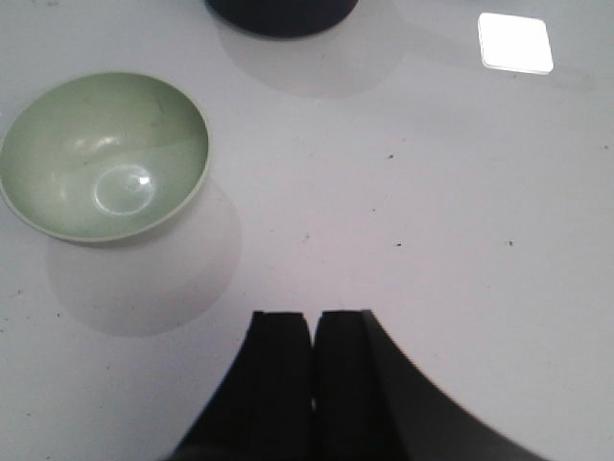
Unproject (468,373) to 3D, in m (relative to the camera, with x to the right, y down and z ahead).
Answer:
(0.112, 0.105, 0.324)

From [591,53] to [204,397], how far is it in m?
0.48

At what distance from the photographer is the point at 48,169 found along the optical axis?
1.197 ft

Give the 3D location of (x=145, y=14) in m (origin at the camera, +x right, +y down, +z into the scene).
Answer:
(-0.150, -0.194, 0.452)

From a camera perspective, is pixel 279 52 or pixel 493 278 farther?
pixel 279 52

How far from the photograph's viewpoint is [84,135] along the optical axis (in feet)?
1.26

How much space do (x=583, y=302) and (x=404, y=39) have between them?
0.931 ft

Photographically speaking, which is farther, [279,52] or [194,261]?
[279,52]

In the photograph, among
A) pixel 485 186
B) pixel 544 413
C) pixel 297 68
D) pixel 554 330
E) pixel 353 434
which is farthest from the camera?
pixel 297 68

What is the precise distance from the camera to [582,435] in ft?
1.02

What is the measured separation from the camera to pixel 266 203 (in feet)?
1.22

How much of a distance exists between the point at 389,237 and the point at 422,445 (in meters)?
0.30

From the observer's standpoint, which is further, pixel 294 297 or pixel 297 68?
pixel 297 68

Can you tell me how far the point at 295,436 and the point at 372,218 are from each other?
306 mm

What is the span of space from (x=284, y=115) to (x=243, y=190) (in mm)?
83

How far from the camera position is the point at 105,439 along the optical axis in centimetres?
28.9

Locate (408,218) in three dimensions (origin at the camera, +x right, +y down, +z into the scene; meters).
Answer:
(0.083, -0.001, 0.375)

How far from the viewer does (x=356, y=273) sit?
350 millimetres

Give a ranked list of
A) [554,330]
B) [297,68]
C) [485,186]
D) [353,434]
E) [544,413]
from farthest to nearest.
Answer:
[297,68], [485,186], [554,330], [544,413], [353,434]

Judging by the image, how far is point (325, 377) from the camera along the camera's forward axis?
0.09 metres

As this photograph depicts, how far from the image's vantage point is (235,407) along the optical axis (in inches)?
3.16

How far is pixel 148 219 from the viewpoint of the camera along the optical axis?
1.169 feet

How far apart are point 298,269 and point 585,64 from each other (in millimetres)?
361
